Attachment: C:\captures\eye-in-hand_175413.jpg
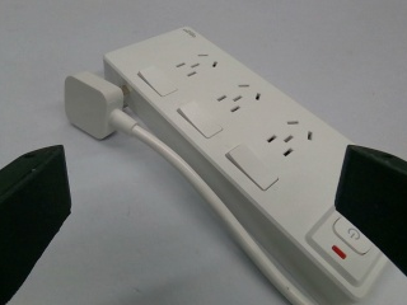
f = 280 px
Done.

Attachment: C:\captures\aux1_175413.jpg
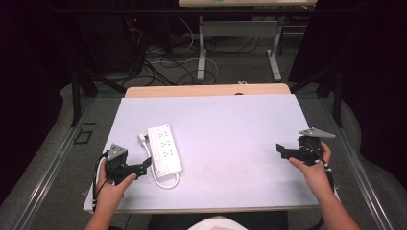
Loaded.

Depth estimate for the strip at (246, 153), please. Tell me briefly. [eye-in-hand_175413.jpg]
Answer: 161 mm, roughly.
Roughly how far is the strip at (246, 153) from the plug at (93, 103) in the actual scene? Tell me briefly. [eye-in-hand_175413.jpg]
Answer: About 97 mm, straight-line.
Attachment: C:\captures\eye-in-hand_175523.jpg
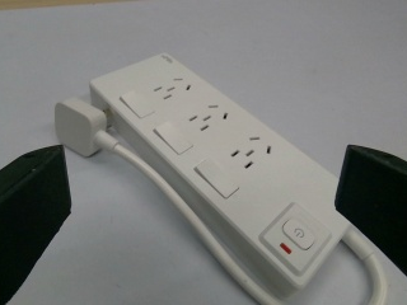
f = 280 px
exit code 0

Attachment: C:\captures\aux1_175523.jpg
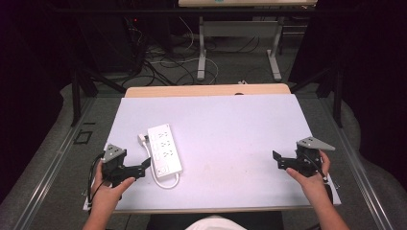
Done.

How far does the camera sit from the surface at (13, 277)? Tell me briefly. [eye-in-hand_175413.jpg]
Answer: Maybe 63 mm.
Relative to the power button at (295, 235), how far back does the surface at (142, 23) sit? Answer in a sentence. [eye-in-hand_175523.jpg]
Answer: The gap is 184 mm.
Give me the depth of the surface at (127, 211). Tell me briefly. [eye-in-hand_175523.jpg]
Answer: Approximately 183 mm.
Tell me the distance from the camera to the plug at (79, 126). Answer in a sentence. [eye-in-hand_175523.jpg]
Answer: It's about 190 mm away.
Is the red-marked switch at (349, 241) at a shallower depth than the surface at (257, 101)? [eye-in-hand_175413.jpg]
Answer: yep
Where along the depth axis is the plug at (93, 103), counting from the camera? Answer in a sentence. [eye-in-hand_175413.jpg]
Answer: It's roughly 166 mm from the lens.
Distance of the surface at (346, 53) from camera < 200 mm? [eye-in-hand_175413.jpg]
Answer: nope
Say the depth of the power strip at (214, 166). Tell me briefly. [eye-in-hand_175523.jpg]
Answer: About 188 mm from the camera.
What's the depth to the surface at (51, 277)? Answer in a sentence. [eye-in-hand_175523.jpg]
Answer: The surface at (51, 277) sits about 149 mm away.
